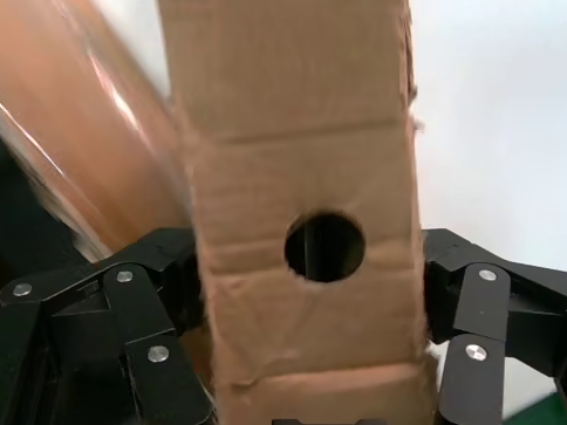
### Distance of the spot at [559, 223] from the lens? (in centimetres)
I'd estimate 43.5 centimetres.

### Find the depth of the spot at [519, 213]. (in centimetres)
43.0 centimetres.

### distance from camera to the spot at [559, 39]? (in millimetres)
It's roughly 386 millimetres from the lens.

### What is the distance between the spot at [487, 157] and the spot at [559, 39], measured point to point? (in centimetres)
Around 10.1 centimetres, point to point.

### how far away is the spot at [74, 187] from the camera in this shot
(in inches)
Depth: 8.4 inches.

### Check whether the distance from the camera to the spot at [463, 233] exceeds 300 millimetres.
Yes

